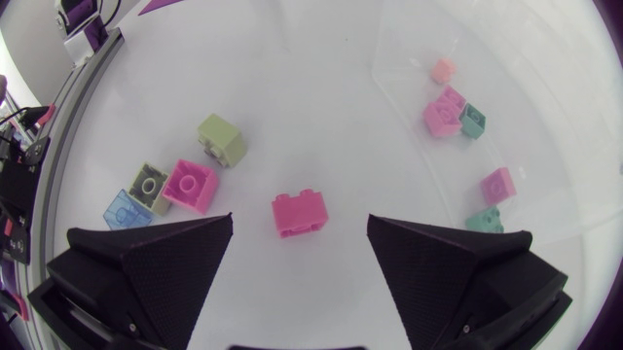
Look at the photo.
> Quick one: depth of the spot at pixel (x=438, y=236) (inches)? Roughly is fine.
2
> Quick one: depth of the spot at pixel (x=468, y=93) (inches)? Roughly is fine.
10
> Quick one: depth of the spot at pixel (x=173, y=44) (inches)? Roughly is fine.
10
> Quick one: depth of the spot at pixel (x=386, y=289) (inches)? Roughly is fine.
5
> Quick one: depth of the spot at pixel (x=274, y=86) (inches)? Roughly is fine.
9
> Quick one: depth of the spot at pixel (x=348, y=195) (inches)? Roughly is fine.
7
